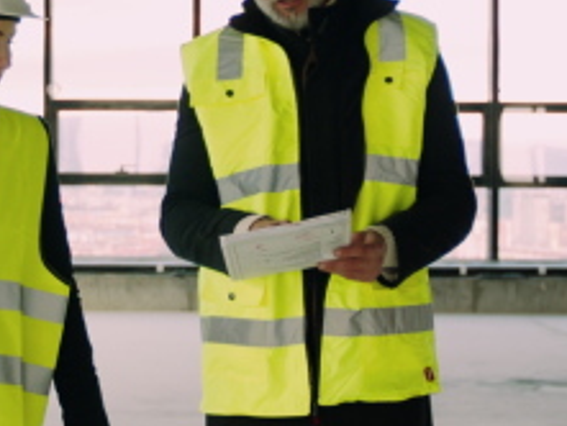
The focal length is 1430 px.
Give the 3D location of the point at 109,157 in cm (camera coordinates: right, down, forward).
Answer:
(-155, -49, 1266)

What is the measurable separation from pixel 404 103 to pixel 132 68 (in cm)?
1064

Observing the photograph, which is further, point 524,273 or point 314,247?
point 524,273

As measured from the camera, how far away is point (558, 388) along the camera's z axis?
27.0ft

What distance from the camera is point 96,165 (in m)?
12.7

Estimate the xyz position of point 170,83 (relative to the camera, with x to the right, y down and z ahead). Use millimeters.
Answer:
(-1020, -1172, 12912)

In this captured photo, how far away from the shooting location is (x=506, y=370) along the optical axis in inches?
352

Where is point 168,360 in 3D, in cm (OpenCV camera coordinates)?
(-74, 94, 916)

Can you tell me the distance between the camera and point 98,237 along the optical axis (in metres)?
12.9

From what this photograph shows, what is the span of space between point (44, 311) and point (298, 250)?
456 millimetres

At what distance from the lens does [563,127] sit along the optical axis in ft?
42.7

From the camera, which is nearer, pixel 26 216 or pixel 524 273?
pixel 26 216

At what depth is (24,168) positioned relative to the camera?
2.28 metres

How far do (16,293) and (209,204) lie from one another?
364 mm

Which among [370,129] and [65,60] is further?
[65,60]

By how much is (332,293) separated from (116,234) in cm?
1070

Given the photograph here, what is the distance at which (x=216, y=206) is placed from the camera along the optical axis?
7.89ft

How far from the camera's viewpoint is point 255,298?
7.44 ft

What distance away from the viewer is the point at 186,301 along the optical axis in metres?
12.4

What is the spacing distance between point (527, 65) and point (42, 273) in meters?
11.1

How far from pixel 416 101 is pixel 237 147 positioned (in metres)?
0.30
